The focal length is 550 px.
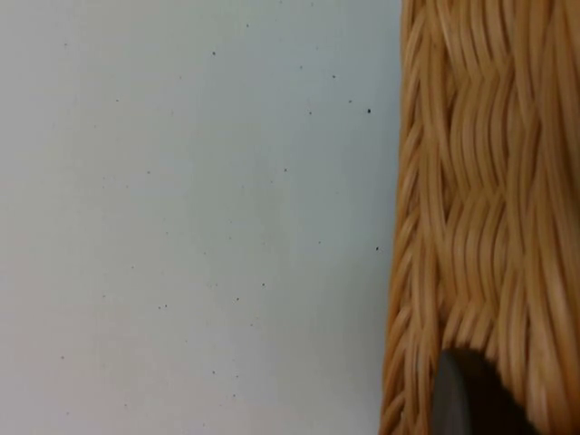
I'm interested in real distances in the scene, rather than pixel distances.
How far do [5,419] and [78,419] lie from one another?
0.025 metres

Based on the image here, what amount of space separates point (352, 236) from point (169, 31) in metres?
0.125

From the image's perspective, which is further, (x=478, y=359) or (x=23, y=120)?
(x=23, y=120)

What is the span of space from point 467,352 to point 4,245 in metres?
0.161

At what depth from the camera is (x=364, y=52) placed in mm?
282

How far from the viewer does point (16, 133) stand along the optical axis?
0.200 meters

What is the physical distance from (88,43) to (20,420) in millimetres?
141

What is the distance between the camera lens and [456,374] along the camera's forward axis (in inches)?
4.10

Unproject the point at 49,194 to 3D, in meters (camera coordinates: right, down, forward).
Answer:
(-0.090, -0.012, 0.206)

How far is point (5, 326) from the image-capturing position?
196 millimetres

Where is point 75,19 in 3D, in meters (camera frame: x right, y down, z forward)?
(-0.083, -0.080, 0.215)

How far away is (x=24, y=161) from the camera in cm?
20.1

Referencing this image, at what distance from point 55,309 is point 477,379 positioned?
0.526 feet

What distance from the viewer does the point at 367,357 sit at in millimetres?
275

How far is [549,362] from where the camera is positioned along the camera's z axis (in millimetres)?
86

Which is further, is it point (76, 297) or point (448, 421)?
point (76, 297)

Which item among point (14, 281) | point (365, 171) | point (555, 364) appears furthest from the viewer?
point (365, 171)

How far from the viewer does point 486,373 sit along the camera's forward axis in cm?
10.2

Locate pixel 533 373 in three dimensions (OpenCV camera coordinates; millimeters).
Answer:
(38, 23, 90)

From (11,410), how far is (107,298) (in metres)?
0.049

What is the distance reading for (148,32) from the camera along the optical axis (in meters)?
0.229

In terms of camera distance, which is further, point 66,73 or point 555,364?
point 66,73

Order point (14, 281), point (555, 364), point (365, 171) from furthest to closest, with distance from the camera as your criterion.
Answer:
point (365, 171) → point (14, 281) → point (555, 364)
